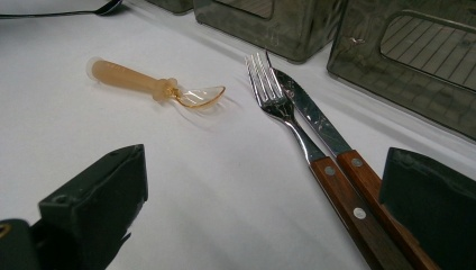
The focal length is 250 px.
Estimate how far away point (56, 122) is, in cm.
18.7
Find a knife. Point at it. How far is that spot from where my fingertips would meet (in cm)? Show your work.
Where the fingertips would meet: pixel (257, 149), depth ≈ 11.2 cm
Knife: pixel (364, 178), depth ≈ 13.3 cm
Ahead = object depth − fingertip depth = 13.3 − 11.2 = 2.1 cm
Right of the fingertips ≈ 6.1 cm
Down from the fingertips ≈ 1.7 cm
Total distance = √(ahead² + right² + down²) = √(2.1² + 6.1² + 1.7²) = 6.7 cm
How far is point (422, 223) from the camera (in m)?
0.069
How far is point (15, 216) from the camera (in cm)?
13.6
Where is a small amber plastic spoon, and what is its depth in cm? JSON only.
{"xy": [108, 72], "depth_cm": 20.5}
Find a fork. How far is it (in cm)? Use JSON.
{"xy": [382, 254], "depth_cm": 10.8}
